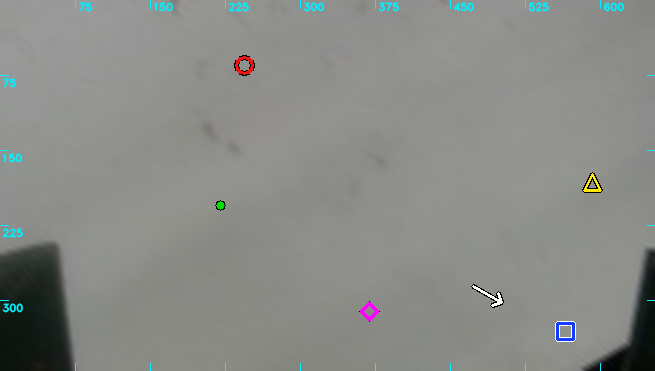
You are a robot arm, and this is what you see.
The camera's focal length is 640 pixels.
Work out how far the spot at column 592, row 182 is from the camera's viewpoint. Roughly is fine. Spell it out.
twenty-five centimetres
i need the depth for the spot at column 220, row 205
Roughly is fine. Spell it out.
twenty-three centimetres
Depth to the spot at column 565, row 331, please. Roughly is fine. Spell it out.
twenty-six centimetres
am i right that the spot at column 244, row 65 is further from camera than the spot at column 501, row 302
no
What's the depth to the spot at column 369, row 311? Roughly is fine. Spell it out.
twenty-five centimetres
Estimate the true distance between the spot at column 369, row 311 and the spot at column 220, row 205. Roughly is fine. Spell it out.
seven centimetres
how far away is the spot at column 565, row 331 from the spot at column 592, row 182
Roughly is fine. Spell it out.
six centimetres
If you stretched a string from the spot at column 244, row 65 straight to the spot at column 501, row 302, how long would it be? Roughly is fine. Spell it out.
fourteen centimetres
